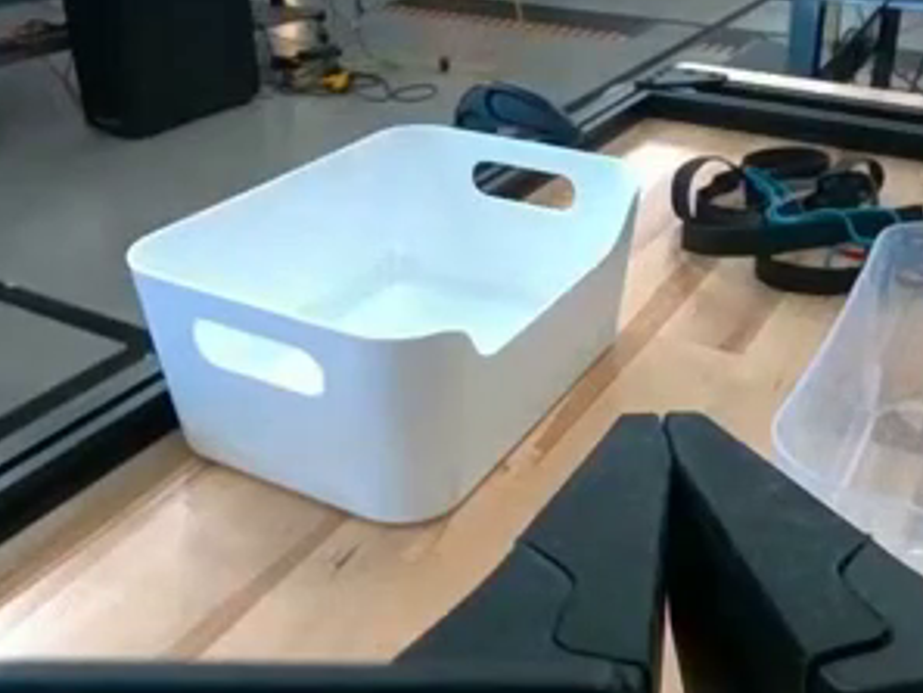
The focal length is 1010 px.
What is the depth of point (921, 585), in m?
0.067
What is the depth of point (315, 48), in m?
4.203
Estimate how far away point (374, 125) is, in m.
3.603
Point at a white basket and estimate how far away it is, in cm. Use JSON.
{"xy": [380, 306], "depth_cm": 49.4}
